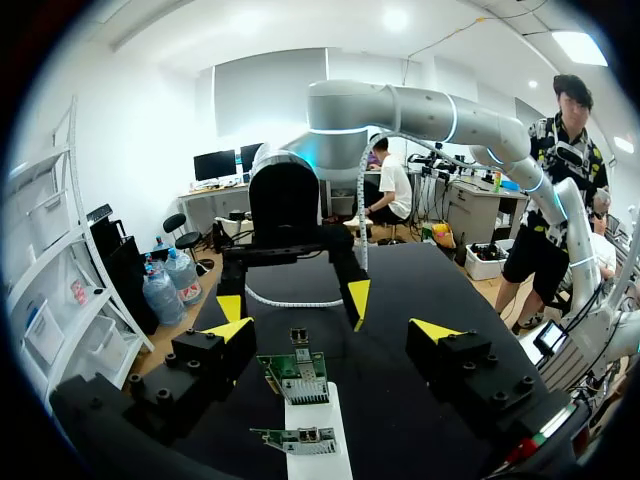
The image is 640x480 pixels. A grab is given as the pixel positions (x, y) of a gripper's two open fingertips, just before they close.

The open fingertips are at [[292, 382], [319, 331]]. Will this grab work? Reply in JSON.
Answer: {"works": true}

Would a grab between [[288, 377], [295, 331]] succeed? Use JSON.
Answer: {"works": true}

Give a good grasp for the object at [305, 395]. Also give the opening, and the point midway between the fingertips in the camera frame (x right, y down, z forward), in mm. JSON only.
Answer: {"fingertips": [[251, 358], [330, 354]], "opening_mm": 78, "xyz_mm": [-39, 110, 180]}

